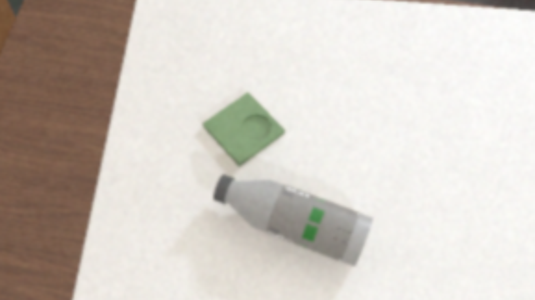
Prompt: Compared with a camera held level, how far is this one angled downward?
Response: approx. 61°

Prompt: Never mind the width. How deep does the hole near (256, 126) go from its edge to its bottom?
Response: approx. 0.2 inches

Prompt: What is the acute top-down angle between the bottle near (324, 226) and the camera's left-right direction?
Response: approx. 22°

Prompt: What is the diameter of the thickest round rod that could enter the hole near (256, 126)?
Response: approx. 1.3 inches

